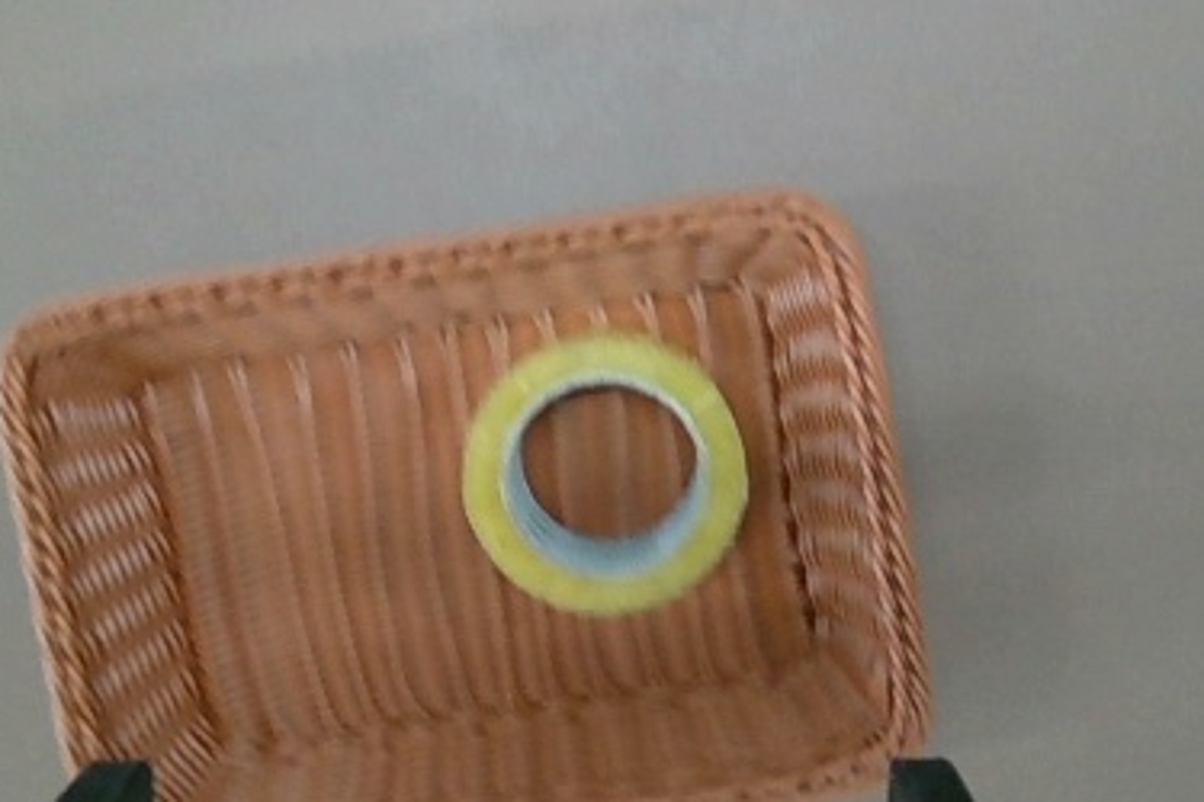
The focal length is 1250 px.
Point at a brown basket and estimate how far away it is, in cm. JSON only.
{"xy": [277, 617], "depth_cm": 53.5}
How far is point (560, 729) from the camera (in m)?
0.523
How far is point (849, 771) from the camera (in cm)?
47.7
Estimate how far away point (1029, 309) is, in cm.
53.4
